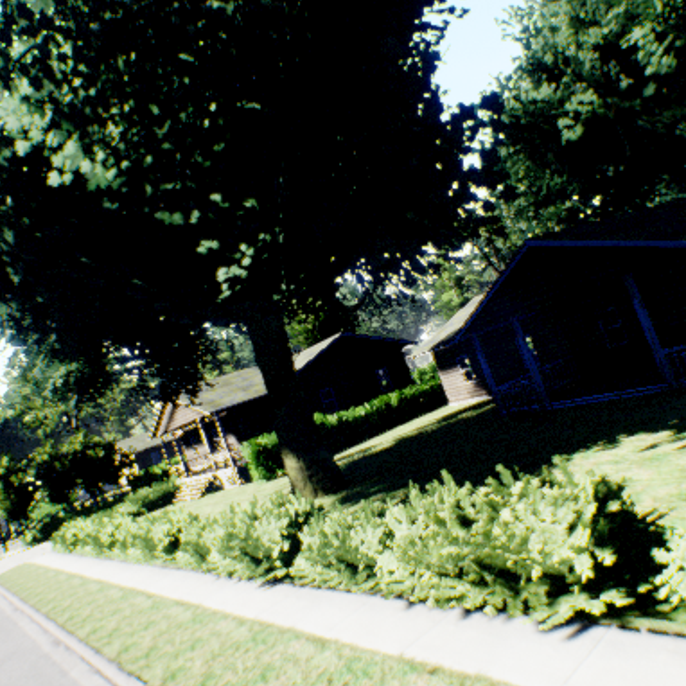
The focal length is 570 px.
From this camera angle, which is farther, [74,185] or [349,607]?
[74,185]

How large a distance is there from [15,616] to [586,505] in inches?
764

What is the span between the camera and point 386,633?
301 inches

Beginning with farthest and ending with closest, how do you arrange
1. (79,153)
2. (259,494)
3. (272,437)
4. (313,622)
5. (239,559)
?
(272,437)
(259,494)
(79,153)
(239,559)
(313,622)

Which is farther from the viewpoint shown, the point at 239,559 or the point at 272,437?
the point at 272,437

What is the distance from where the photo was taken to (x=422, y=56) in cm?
1163

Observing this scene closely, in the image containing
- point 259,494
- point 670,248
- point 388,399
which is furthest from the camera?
point 388,399

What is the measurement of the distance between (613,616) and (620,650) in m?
0.63

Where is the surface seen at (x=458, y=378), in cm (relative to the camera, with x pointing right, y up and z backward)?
(672, -202, -3295)

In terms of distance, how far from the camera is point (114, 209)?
1537 cm

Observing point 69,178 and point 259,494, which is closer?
point 69,178

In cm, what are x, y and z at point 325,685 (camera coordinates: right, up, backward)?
(-19, -407, -688)

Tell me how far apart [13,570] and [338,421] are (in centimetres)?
1901

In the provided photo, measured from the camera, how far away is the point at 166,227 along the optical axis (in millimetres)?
16542

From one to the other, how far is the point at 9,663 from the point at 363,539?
31.7 feet

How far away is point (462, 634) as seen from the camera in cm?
686

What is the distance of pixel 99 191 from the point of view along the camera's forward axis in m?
17.5

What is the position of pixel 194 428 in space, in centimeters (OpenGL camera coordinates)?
(-1235, -716, -4865)

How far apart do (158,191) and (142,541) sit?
1117cm

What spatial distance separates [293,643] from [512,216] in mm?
41928

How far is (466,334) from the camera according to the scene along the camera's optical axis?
2367 centimetres

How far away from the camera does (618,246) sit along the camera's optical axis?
16686mm

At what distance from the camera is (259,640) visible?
9.02m
